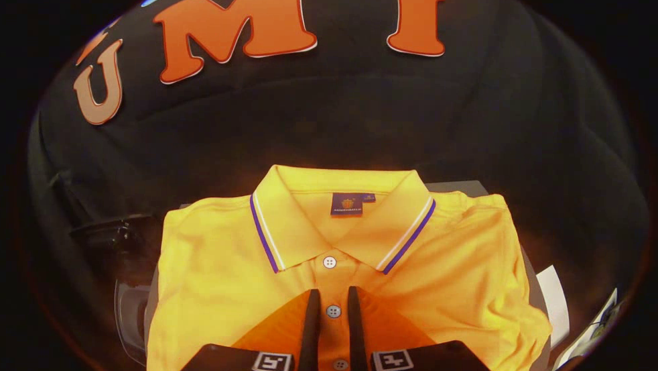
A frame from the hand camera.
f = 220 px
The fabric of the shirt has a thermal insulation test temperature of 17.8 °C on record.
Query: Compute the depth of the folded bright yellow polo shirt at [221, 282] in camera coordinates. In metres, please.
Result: 0.143 metres
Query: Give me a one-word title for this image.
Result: Polo
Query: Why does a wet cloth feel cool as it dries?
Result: Evaporating water takes heat away from the cloth and your skin.
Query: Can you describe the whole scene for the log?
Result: A yellow polo shirt with striped collar edges lies in front of a dark fabric-like backdrop. Large orange and tan letters are visible along the top, and two gripper fingers with square black-and-white markers reach in from the bottom.
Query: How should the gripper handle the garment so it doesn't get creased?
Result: Grip lightly and keep it flat
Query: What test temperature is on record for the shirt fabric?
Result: 17.8 °C
